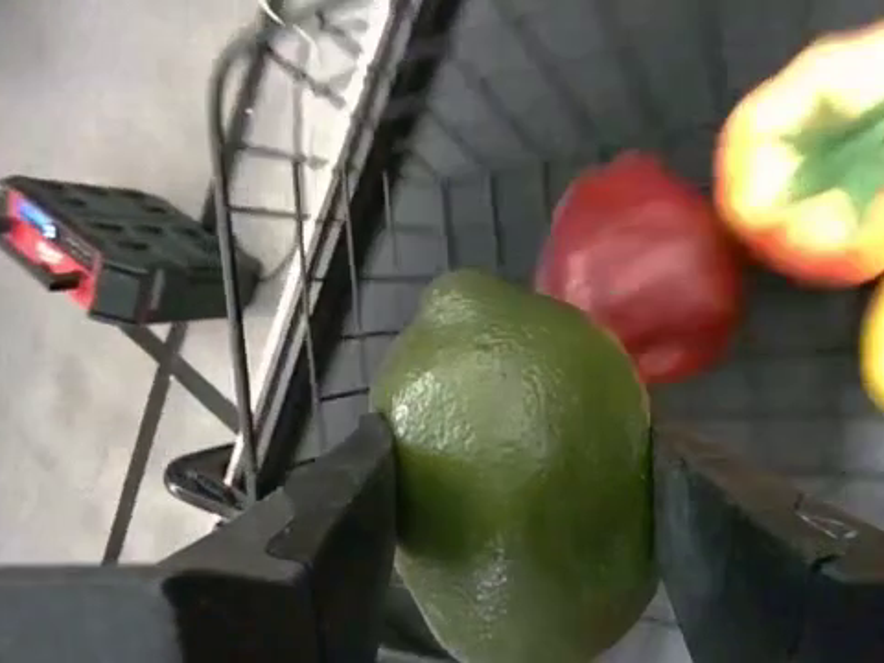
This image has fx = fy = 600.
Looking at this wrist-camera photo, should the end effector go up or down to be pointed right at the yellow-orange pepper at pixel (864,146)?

up

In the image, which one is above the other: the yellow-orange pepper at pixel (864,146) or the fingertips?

the yellow-orange pepper at pixel (864,146)

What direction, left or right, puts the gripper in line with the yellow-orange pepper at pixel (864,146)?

right

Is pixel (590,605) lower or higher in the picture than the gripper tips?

lower

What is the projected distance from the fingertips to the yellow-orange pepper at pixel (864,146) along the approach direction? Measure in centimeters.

8.8 cm

